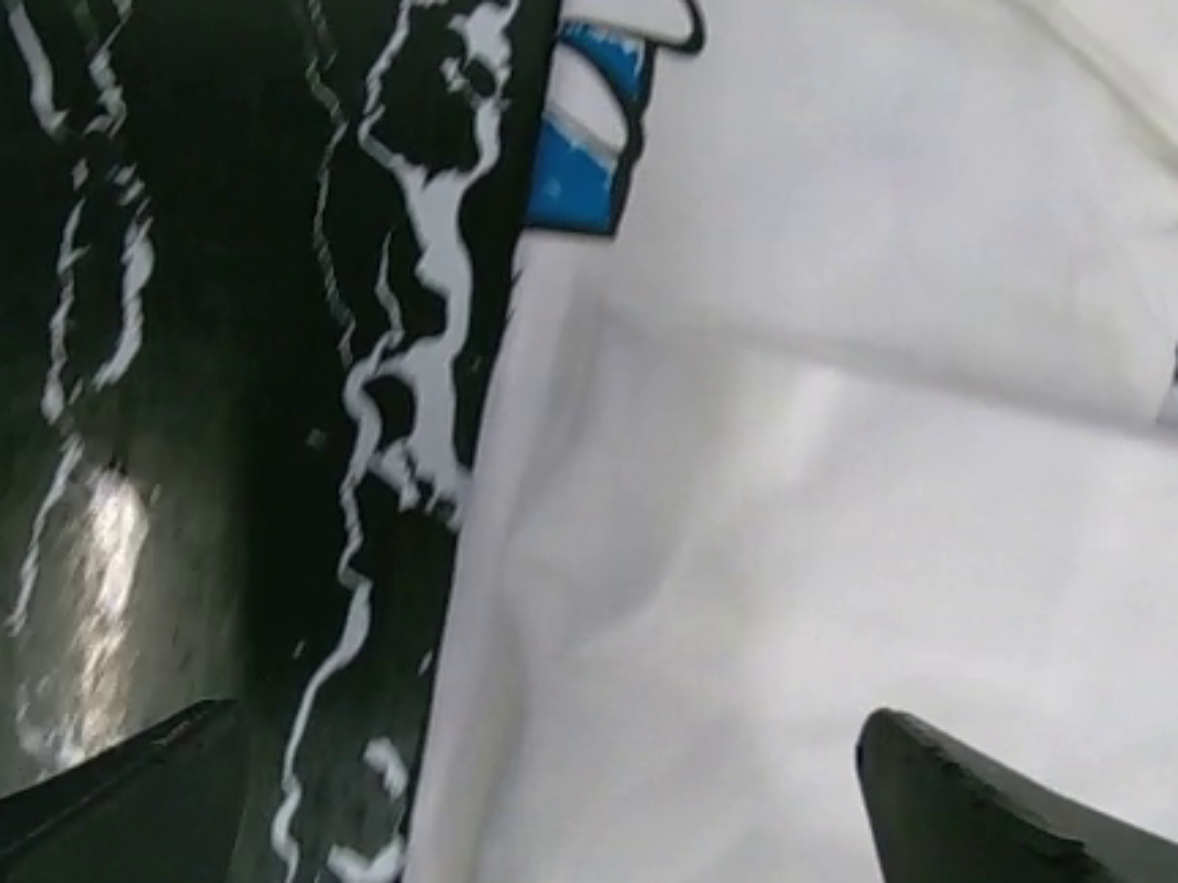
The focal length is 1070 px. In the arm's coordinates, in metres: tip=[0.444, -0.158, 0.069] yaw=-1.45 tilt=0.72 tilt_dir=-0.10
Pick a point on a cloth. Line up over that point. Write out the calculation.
Cloth: pixel (829, 457)
Going straight down, the gripper lands at: (511, 667)
Gap right in the image ≈ 0.059 m
Gap up in the image ≈ 0.038 m
Image right, in the arm's axes = (cos(yaw), sin(yaw)) = (cos(-1.45), sin(-1.45)) = (0.121, -0.993)
Image up, in the arm's axes = (-sin(yaw), cos(yaw)) = (0.993, 0.121)
Move = gap right × image right + gap up × image up = 0.059 × (0.121, -0.993) + 0.038 × (0.993, 0.121) = (0.045, -0.054) m
Target = tip + move = (0.444, -0.158) + (0.045, -0.054) = (0.489, -0.212) m
Distance to move = √(0.045² + (-0.054)²) = 0.070 m
Already lined up (within 0.02 m)? 0.070 ≥ 0.02, so no
